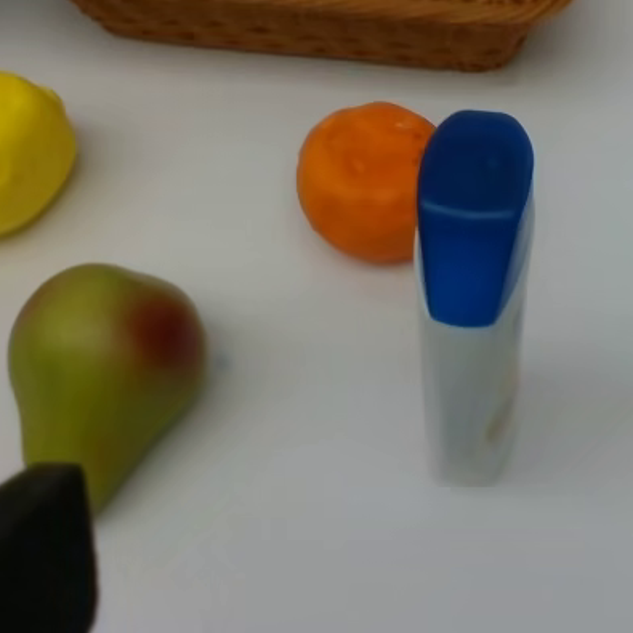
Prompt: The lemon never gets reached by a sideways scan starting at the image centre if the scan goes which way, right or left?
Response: right

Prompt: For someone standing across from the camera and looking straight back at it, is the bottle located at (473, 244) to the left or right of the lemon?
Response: left

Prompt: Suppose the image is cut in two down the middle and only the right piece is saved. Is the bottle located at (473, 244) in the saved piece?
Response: yes

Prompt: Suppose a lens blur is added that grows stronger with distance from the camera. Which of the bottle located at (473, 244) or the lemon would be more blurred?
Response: the lemon

